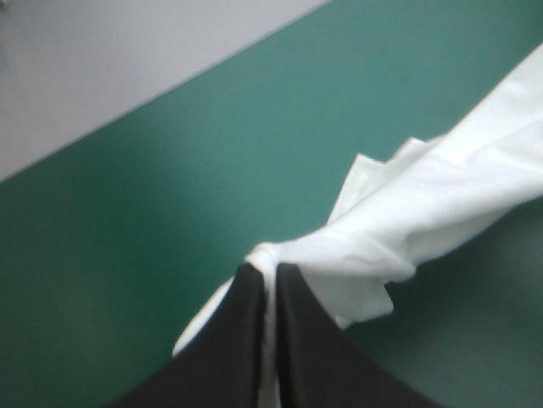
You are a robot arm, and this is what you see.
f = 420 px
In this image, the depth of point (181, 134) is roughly 61.2 cm.
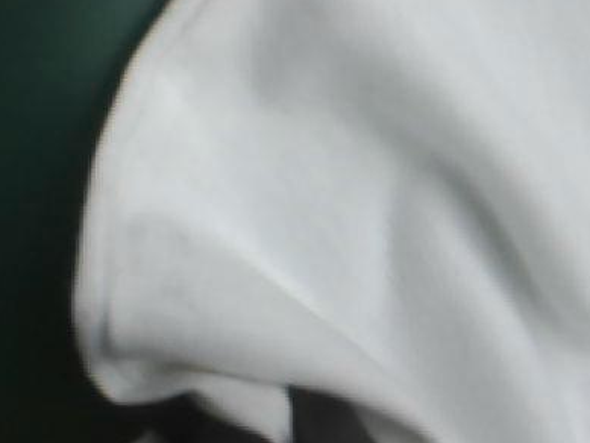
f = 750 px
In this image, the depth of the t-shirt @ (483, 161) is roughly 11.7 cm.
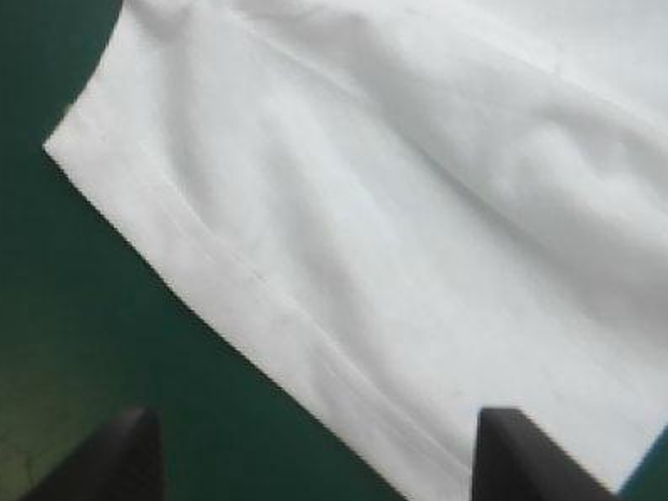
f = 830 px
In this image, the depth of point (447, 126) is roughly 22.5 cm.
